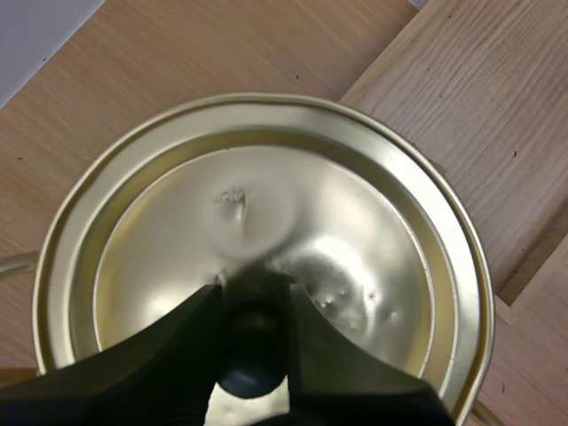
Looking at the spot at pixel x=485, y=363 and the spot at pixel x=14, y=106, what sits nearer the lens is the spot at pixel x=485, y=363.
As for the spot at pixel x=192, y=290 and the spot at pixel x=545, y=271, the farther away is the spot at pixel x=545, y=271.
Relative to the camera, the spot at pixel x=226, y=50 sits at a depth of 21.6 cm.
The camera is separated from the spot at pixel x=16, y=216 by 20.3 cm.
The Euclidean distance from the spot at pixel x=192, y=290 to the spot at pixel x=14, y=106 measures 17.0 cm.
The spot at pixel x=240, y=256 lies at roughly 14.1 cm from the camera.
